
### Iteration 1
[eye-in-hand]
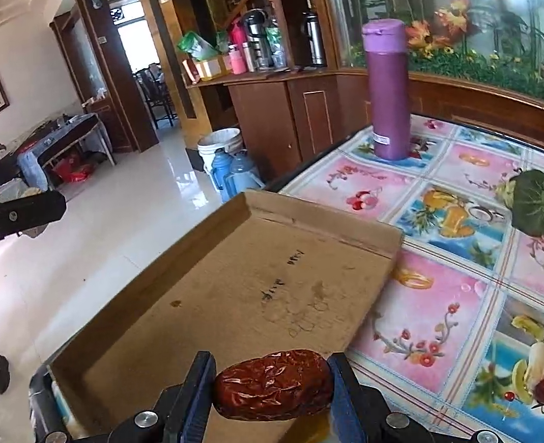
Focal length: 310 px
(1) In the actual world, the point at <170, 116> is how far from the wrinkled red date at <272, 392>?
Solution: 4.58 m
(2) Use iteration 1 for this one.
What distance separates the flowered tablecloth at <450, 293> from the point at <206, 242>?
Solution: 0.26 m

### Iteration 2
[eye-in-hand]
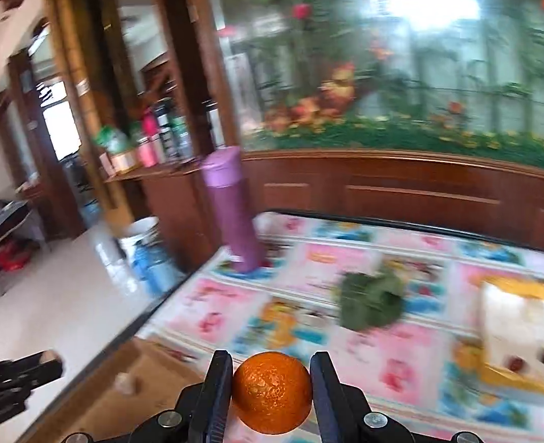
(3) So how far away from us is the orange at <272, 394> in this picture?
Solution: 0.10 m
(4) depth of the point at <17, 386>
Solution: 0.16 m
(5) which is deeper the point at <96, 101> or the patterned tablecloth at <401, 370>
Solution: the point at <96, 101>

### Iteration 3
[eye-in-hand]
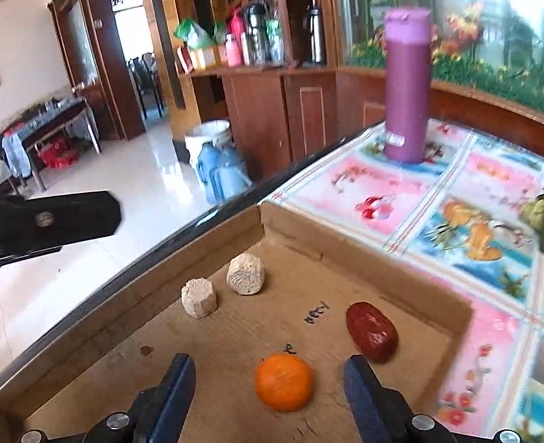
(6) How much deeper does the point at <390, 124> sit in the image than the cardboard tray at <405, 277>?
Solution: 0.20 m

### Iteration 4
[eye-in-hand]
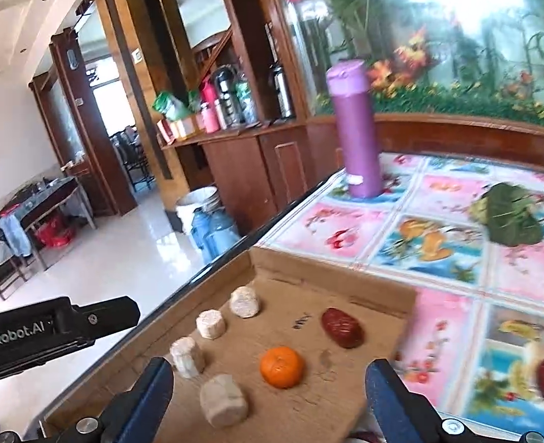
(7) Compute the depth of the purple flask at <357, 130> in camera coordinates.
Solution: 0.46 m
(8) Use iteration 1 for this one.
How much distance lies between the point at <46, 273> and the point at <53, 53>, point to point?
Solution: 3.81 m

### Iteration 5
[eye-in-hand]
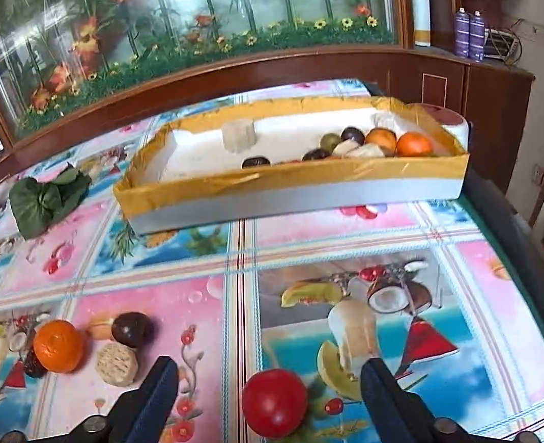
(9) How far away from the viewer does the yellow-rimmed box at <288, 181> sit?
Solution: 0.22 m
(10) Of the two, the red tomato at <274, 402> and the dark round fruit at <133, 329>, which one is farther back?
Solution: the dark round fruit
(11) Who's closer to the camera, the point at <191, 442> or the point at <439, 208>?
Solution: the point at <191, 442>
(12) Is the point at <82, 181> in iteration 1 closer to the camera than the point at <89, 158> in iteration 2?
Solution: no
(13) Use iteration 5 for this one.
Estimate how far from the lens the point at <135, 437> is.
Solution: 0.06 m

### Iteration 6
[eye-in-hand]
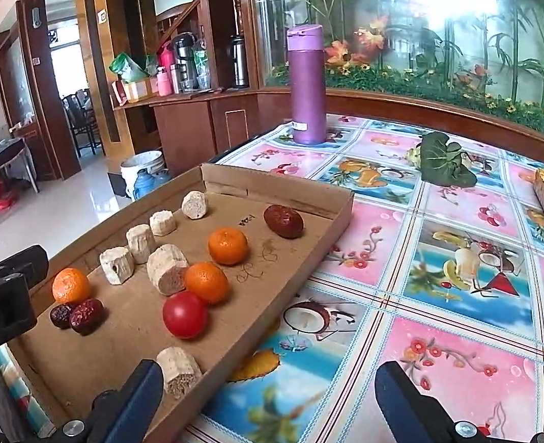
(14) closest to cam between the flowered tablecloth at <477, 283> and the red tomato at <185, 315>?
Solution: the red tomato
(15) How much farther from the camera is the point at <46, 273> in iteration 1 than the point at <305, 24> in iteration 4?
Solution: 0.59 m
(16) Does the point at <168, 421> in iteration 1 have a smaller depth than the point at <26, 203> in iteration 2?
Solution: yes
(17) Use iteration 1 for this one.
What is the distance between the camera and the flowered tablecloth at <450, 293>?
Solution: 0.25 m
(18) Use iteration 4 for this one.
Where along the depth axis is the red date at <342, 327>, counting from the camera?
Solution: 0.24 m
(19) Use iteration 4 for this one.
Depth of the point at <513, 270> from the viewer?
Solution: 0.27 m
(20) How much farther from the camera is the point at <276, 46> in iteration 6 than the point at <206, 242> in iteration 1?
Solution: 1.05 m
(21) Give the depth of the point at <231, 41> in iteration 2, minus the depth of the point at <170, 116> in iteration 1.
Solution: -2.81 m
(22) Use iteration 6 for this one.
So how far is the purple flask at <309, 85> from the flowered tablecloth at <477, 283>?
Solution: 0.41 m
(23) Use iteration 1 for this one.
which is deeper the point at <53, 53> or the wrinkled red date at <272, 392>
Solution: the point at <53, 53>
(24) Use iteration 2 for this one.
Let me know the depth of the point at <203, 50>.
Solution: 1.35 m
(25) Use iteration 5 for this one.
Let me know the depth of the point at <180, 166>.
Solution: 0.34 m
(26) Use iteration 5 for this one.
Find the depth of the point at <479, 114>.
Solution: 1.04 m
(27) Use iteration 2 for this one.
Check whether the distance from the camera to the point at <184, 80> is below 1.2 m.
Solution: no
